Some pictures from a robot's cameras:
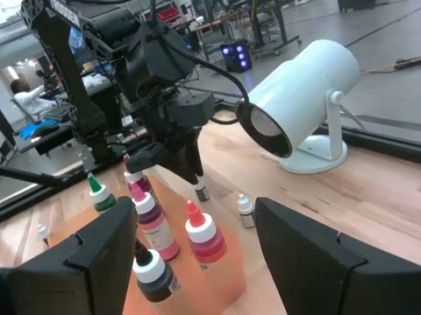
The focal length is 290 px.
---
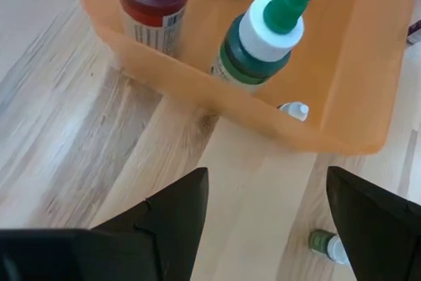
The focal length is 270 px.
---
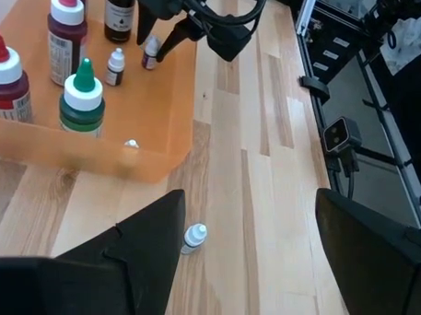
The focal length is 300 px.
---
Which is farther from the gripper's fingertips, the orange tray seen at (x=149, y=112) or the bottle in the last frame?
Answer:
the orange tray
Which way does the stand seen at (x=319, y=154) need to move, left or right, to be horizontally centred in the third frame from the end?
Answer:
left
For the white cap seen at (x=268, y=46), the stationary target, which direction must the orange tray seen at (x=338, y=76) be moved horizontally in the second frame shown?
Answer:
left
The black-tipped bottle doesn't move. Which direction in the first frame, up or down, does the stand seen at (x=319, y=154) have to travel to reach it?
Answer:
down
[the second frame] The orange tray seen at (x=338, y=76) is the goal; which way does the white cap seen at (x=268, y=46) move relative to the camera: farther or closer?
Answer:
farther
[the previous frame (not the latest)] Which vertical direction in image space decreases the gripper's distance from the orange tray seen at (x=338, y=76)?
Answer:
up
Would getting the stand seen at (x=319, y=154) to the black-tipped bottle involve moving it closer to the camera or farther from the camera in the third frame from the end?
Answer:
closer
